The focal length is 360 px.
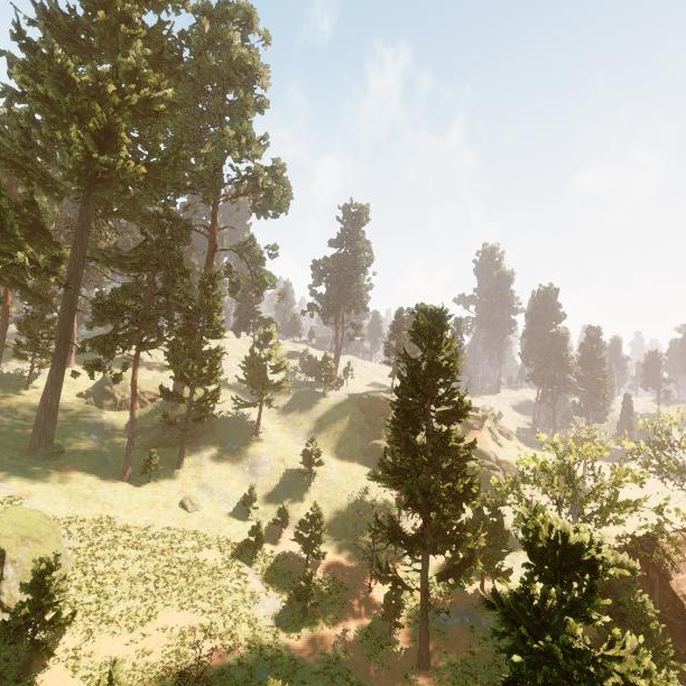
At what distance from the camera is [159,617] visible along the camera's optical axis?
24.2 meters

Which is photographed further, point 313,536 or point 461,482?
point 313,536

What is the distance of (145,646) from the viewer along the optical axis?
22.0 metres

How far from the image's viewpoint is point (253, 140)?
43818mm

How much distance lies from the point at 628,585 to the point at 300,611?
2124 centimetres

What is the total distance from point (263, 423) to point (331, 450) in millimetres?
12116

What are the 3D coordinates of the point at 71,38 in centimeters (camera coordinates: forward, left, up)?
(3712, 2872, 3212)

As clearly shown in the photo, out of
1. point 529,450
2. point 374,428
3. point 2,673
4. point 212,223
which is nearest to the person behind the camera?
point 2,673

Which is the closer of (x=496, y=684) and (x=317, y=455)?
(x=496, y=684)

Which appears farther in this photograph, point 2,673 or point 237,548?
point 237,548

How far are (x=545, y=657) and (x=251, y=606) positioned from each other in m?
22.4

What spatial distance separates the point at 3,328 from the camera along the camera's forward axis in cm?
4673

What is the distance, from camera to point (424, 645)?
24310mm

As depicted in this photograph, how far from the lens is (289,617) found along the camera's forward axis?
27348 millimetres

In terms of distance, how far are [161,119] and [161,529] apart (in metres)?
42.8

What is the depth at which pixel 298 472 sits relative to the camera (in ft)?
145

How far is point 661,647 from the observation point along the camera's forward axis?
20322 millimetres

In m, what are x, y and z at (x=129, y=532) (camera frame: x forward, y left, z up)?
(30.09, 18.02, -16.02)

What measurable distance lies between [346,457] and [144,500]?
2811 cm

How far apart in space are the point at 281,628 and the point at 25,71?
5326 cm

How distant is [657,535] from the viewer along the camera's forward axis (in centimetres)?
2701

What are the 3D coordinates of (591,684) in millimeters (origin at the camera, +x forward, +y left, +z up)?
(10768, -7296, -10045)

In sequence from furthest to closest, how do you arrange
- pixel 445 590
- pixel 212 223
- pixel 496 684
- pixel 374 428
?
1. pixel 374 428
2. pixel 212 223
3. pixel 445 590
4. pixel 496 684
